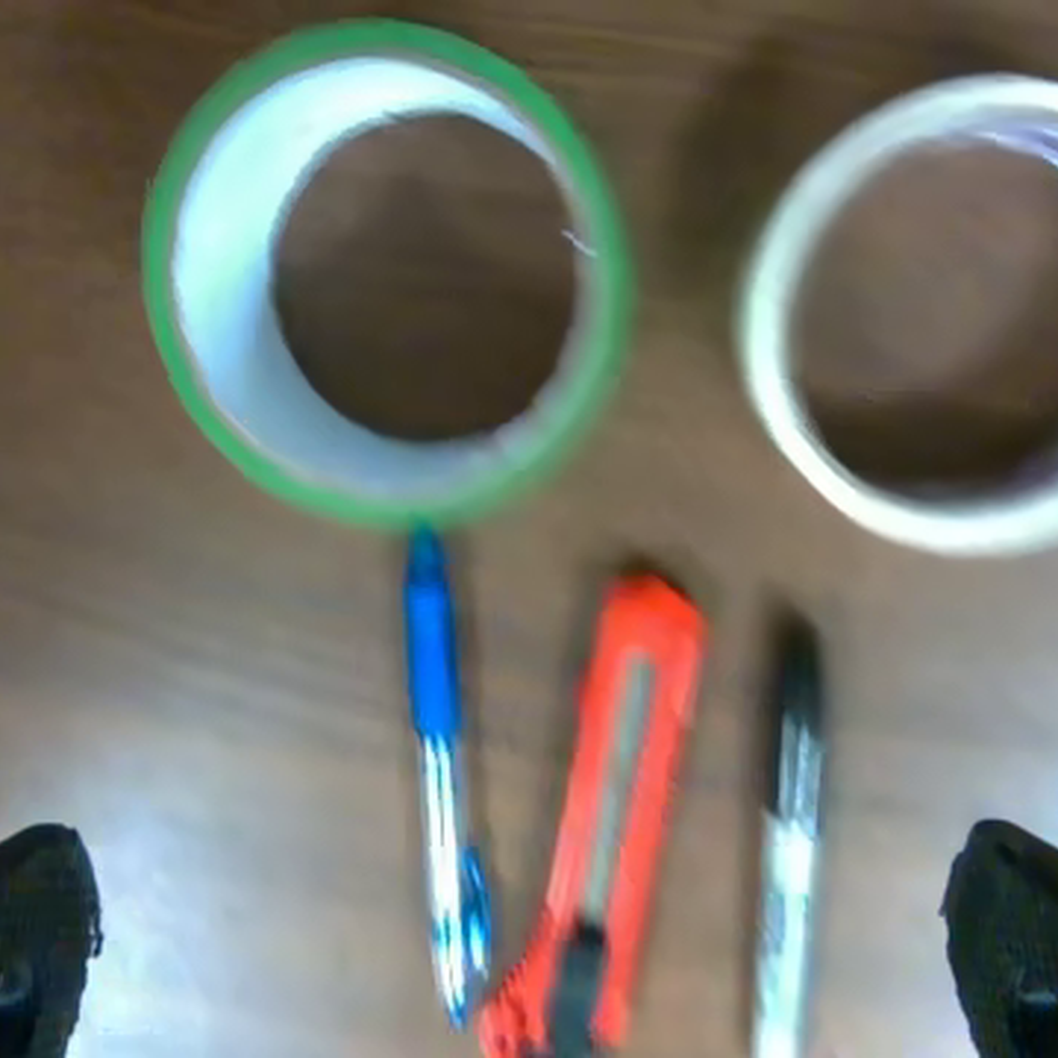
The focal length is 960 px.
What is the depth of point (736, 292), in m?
0.22
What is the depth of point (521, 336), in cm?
22.5
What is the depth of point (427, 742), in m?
0.25
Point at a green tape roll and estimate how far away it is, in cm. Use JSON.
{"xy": [354, 74], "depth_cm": 17.7}
